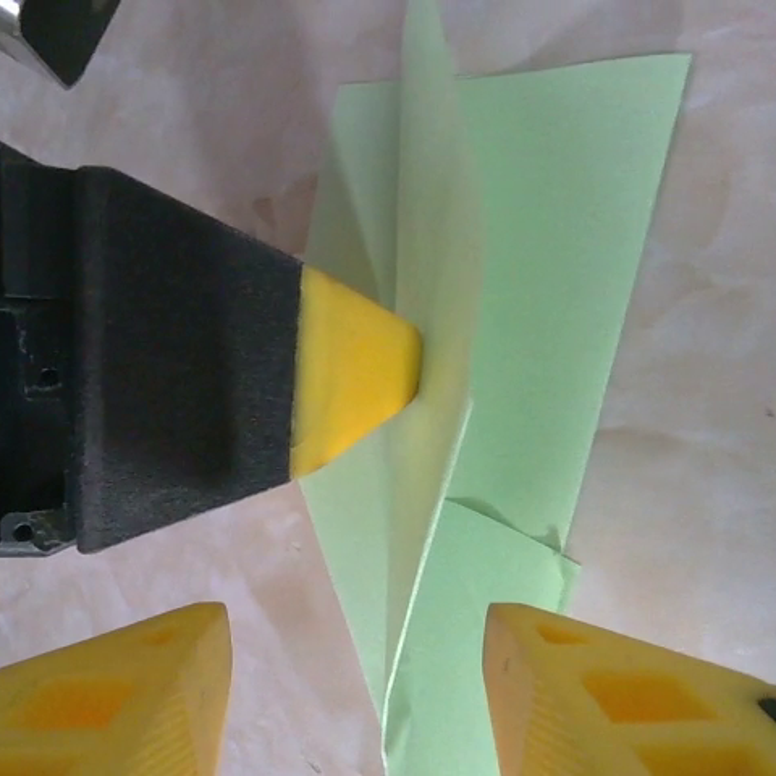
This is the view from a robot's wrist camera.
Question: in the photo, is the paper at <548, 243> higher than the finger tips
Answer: Yes.

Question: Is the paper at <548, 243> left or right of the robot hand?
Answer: Right.

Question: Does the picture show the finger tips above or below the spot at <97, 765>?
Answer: Above.

